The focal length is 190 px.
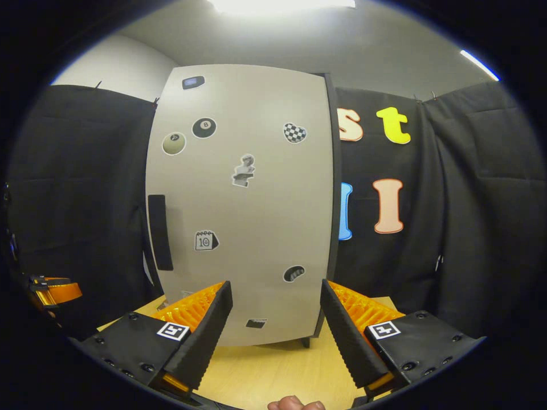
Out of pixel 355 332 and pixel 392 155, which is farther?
pixel 392 155

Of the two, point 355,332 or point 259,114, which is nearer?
point 355,332

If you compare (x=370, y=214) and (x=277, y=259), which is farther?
(x=370, y=214)

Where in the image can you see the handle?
[160, 233]

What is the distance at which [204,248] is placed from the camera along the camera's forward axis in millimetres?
274

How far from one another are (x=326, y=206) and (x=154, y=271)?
0.950 m

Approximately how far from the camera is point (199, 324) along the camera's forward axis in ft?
0.253

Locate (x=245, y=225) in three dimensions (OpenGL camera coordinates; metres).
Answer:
(-0.046, -0.038, -0.289)

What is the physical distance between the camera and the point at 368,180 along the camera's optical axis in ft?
2.647

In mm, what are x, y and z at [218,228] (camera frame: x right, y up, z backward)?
(-88, -42, -278)

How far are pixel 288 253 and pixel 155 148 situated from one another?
30.7cm

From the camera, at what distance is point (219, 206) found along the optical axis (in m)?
0.276

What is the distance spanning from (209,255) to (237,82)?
0.353m

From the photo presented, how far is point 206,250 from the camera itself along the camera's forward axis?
276 millimetres

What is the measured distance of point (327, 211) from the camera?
12.65 inches

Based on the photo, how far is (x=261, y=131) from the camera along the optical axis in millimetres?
280

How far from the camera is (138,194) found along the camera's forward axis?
758mm

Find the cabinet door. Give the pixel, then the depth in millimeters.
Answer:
(245, 216), 288 millimeters
